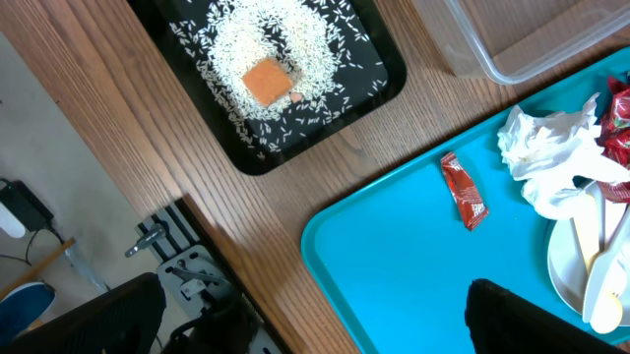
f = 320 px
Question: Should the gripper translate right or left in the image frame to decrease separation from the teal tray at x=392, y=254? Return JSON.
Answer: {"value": "right"}

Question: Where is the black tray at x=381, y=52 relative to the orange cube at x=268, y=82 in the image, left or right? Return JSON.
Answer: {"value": "right"}

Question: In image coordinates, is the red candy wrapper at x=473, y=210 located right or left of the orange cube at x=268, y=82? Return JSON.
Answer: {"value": "right"}

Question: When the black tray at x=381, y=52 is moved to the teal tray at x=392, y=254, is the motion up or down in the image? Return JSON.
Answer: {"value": "down"}

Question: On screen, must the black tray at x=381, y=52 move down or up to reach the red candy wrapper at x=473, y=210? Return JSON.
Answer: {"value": "down"}

